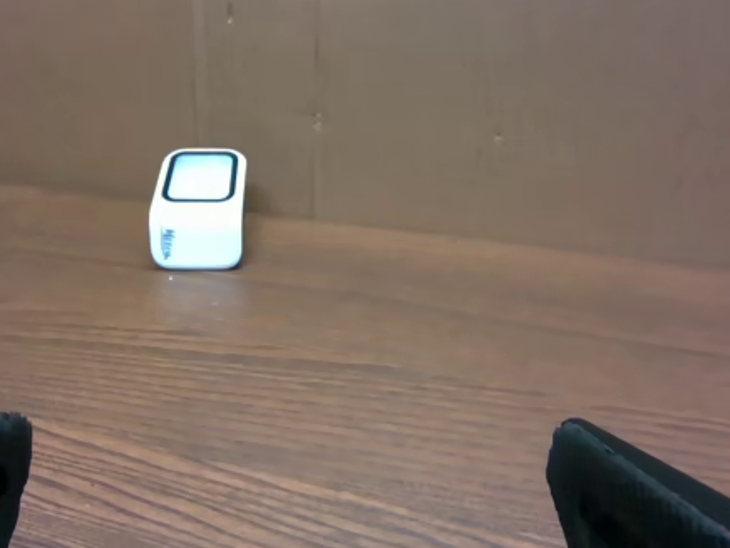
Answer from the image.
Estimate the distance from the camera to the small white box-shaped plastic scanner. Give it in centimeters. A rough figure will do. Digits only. 52
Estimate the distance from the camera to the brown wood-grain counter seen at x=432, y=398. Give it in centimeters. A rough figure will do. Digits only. 37
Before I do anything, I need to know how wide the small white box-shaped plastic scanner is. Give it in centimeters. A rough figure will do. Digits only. 9
